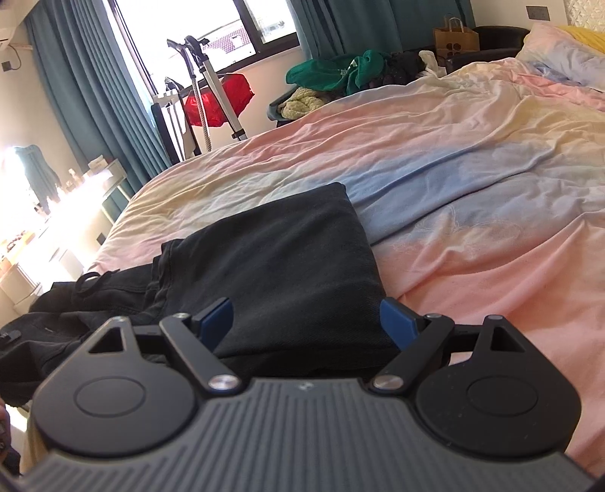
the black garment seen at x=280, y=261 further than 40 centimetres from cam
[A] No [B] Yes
A
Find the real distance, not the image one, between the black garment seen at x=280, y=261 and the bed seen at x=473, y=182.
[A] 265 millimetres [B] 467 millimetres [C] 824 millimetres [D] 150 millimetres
A
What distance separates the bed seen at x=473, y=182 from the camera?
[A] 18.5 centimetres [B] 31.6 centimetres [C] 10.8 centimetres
B
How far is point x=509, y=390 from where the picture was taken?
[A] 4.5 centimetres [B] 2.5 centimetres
A
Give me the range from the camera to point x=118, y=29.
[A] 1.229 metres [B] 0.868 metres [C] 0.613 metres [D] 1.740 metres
A
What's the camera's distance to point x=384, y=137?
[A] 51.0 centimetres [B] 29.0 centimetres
A
